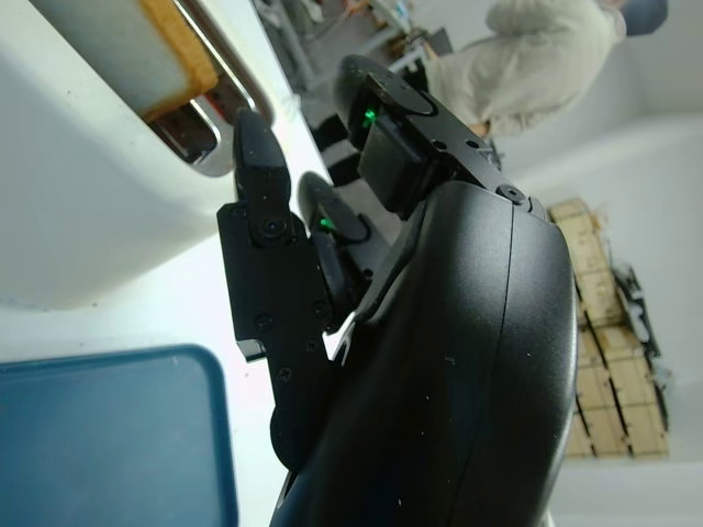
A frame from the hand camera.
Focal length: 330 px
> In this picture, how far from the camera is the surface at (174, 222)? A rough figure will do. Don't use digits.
Thirteen centimetres
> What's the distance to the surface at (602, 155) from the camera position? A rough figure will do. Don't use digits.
Two hundred ninety-five centimetres
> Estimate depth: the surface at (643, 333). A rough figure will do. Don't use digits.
Two hundred seventy centimetres
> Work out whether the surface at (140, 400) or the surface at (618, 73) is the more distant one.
The surface at (618, 73)
